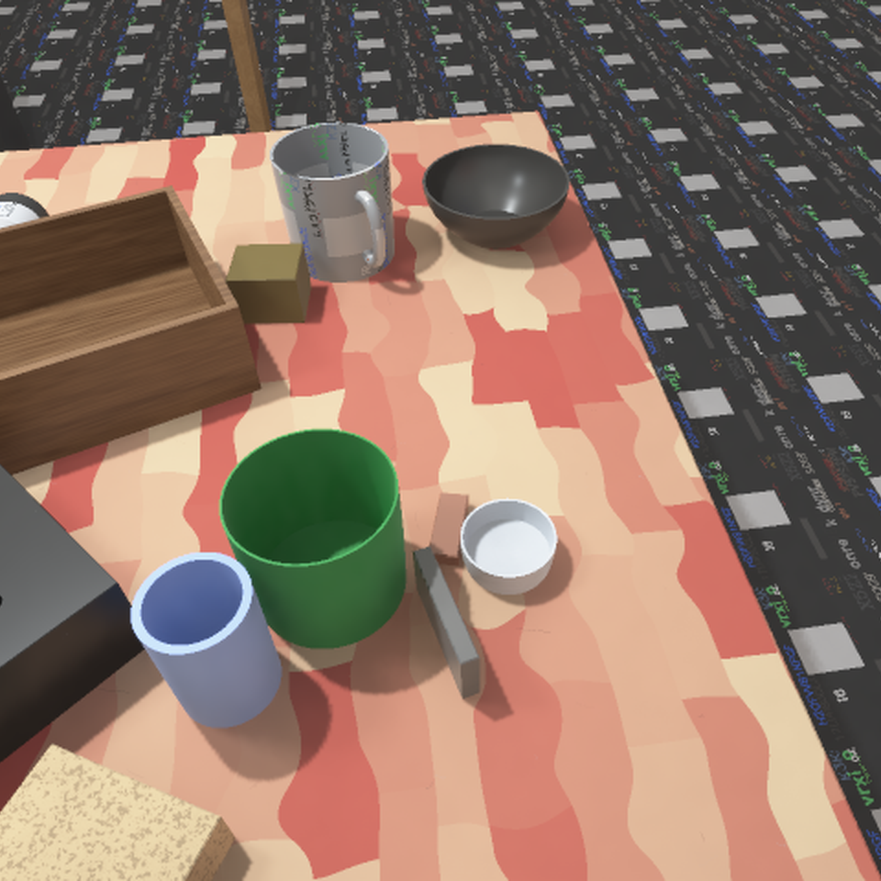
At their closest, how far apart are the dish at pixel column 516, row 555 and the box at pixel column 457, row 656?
2cm
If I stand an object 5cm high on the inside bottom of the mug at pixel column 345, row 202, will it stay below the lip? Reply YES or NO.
YES
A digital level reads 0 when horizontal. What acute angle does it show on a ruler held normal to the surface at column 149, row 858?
90 deg
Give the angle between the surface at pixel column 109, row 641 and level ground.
90 deg
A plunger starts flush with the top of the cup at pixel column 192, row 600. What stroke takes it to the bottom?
8cm
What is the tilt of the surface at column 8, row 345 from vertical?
90 deg
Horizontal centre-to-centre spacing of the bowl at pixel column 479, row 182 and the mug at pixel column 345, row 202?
14cm
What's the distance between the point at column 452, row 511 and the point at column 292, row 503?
10cm
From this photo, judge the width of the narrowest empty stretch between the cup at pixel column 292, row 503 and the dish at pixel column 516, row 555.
3cm
